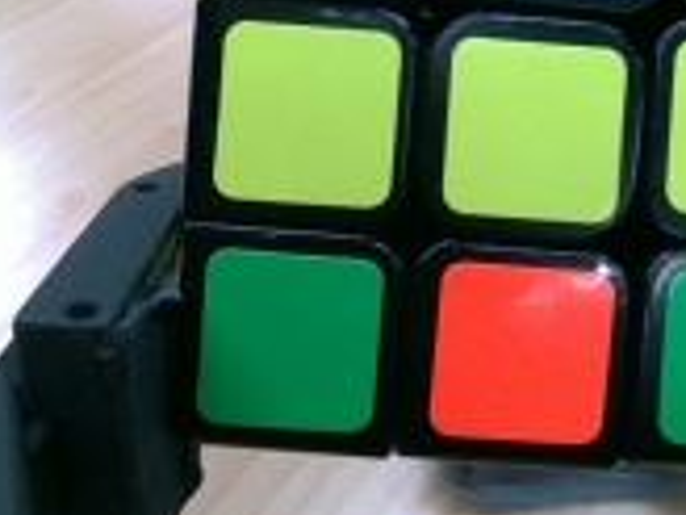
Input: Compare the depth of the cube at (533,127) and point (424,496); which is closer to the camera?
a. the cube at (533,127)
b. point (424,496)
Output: a
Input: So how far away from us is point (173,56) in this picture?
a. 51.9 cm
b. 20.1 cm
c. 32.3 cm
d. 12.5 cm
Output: c
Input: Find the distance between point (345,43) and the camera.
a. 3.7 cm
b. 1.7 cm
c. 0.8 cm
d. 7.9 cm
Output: d
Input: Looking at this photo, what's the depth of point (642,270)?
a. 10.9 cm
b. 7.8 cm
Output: b
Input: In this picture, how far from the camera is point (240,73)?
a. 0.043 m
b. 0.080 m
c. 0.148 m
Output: b
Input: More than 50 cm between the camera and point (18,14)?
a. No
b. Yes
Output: a
